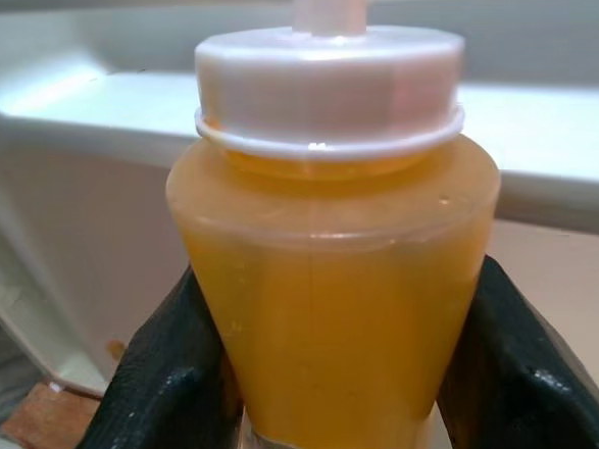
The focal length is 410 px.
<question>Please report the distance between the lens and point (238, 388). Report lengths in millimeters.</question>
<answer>The estimated depth of point (238, 388) from the camera is 68mm.</answer>
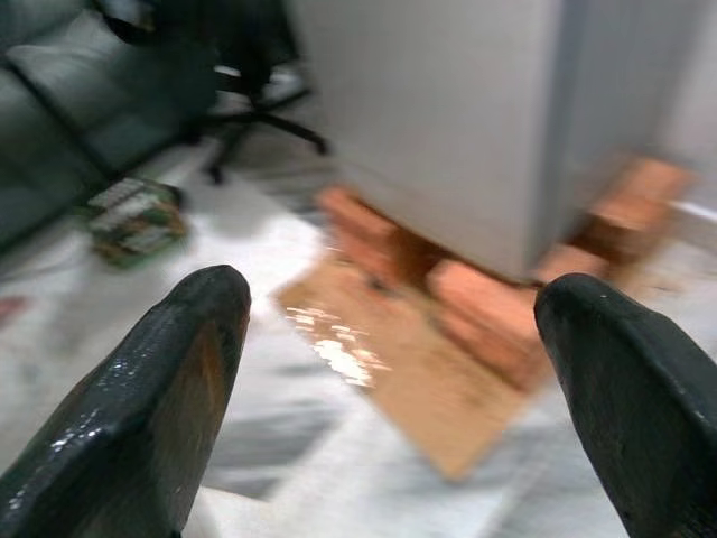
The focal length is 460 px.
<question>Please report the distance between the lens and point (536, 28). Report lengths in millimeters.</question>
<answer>The estimated depth of point (536, 28) from the camera is 413mm.</answer>
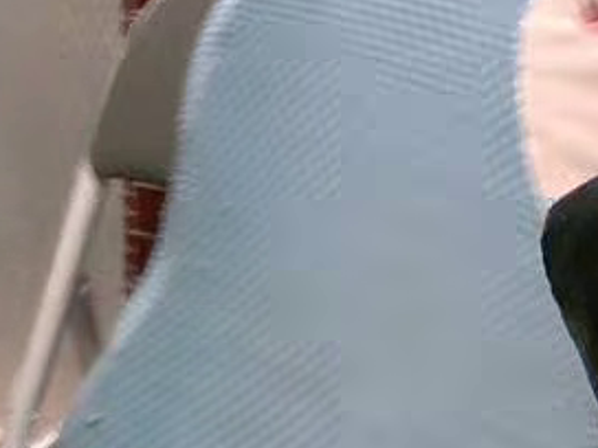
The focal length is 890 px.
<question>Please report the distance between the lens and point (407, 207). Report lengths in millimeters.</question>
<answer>The estimated depth of point (407, 207) from the camera is 449mm.</answer>
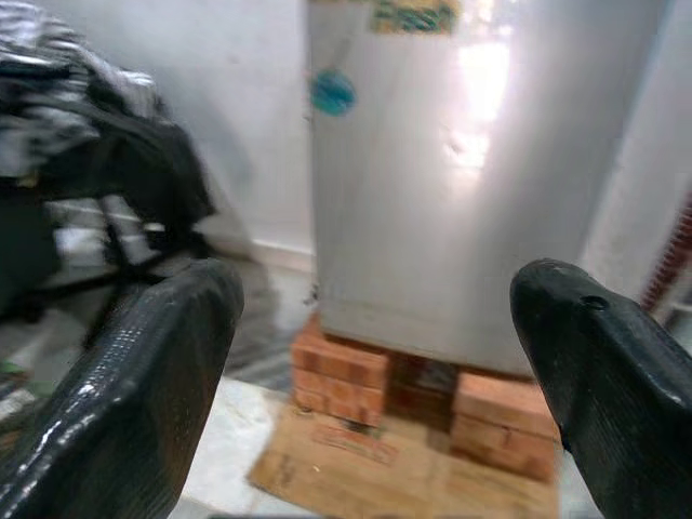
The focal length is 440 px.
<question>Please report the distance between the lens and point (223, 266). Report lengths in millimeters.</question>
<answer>The estimated depth of point (223, 266) from the camera is 98mm.</answer>
